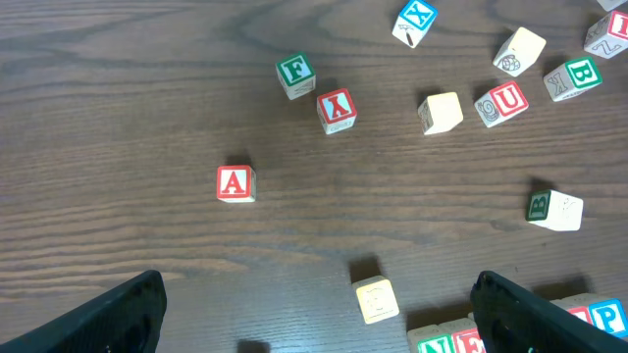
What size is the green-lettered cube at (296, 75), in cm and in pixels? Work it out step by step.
Physical size ≈ 4.0 cm
Edge pixels: (287, 57), (305, 93)
Size in pixels = √((305 - 287)² + (93 - 57)²) = 40 px
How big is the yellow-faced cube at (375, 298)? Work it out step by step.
Physical size ≈ 3.4 cm
Edge pixels: (369, 279), (383, 319)
Size in pixels = √((383 - 369)² + (319 - 279)²) = 42 px
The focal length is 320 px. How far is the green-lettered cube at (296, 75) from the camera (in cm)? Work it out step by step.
Distance = focal length · physical size / size in pixels = 320 · 4.0 / 40 = 32.0 cm
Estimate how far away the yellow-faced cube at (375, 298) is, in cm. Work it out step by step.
Distance = focal length · physical size / size in pixels = 320 · 3.4 / 42 = 25.9 cm
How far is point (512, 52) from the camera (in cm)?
32.0
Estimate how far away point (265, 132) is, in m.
0.331
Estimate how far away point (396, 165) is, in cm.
32.5
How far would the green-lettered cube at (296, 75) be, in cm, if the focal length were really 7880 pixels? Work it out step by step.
Distance = focal length · physical size / size in pixels = 7880 · 4.0 / 40 = 788.0 cm
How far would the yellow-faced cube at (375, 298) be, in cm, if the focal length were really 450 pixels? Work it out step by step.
Distance = focal length · physical size / size in pixels = 450 · 3.4 / 42 = 36.4 cm
